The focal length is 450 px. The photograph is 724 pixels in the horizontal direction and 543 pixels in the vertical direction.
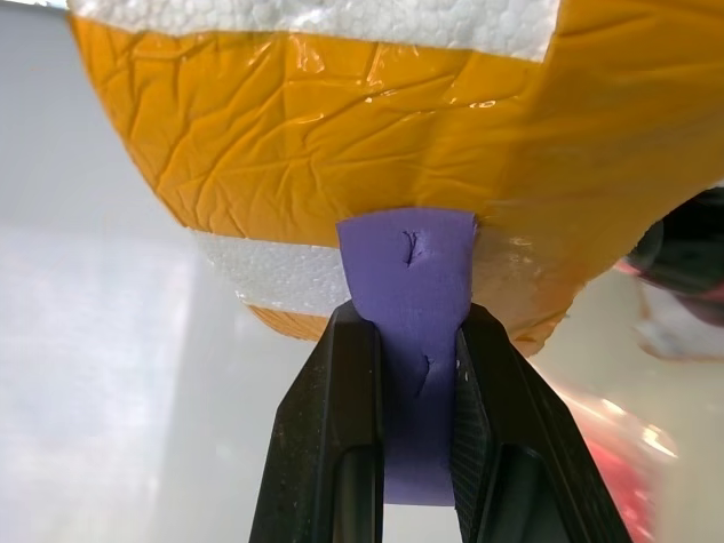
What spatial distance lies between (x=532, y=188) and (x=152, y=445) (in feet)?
1.359

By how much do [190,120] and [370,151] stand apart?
0.029m

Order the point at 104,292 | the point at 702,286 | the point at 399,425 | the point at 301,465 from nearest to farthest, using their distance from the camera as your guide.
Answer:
1. the point at 301,465
2. the point at 399,425
3. the point at 702,286
4. the point at 104,292

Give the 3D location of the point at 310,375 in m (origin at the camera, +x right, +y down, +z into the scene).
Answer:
(-0.008, 0.016, 0.071)

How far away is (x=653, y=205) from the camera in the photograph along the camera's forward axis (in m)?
0.074

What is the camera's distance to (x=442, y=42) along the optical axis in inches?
2.24

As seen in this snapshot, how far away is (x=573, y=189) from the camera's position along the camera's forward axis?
0.069 meters

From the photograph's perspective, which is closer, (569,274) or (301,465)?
(301,465)

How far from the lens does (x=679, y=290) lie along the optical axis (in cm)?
17.0

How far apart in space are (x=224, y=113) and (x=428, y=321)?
46 mm

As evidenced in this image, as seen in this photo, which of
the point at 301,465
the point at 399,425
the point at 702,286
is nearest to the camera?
the point at 301,465

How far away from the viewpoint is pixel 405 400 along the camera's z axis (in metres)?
0.080

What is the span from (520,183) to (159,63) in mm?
56

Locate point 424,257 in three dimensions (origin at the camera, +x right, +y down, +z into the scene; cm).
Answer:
(1.0, -0.2, 7.4)

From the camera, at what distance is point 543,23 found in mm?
53

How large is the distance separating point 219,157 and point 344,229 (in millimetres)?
24

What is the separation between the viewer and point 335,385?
0.220ft

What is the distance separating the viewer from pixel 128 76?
6.7 cm

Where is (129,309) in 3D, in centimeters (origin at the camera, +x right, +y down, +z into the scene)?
(-20.7, 3.4, 40.0)

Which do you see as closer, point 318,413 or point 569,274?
point 318,413

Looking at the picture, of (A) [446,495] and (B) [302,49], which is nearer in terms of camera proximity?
(B) [302,49]

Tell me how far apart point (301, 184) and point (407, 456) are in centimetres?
5.2

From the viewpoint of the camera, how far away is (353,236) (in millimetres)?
75
